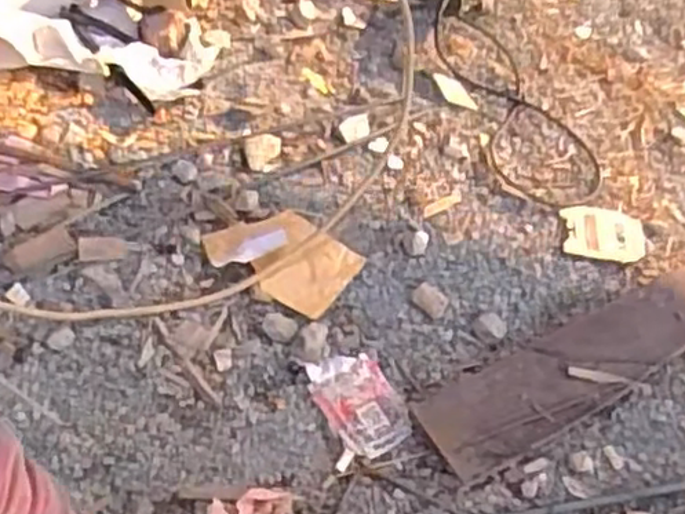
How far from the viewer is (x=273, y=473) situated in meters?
0.81

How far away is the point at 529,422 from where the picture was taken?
34.04 inches

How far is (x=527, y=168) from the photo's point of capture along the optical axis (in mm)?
1075

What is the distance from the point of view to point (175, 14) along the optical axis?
3.522 feet

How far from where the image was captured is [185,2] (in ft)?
3.50

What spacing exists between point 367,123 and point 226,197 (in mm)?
217

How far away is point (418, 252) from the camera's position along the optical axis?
976 millimetres

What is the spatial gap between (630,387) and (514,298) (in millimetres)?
150

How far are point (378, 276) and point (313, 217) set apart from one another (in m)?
0.10

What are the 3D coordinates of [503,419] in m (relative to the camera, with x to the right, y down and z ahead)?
(0.158, 0.160, 0.857)

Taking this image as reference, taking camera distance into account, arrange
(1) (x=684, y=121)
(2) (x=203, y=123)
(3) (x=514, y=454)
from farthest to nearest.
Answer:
(1) (x=684, y=121) > (2) (x=203, y=123) > (3) (x=514, y=454)

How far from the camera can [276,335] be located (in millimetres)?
884

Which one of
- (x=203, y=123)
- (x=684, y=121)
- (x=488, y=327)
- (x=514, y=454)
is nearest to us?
(x=514, y=454)

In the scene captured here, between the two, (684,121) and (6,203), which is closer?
(6,203)

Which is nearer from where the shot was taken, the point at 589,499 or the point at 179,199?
the point at 589,499

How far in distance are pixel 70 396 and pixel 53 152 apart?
0.31 meters

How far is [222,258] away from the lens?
0.93 meters

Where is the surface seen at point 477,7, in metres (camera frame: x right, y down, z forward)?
(0.191, -0.357, 1.242)

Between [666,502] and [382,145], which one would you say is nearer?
[666,502]

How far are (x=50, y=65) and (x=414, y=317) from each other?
53.1cm

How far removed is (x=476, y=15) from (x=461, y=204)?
348mm

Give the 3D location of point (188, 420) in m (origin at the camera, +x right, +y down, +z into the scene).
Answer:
(-0.150, 0.159, 0.820)

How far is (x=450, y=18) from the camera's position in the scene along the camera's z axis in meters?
1.20
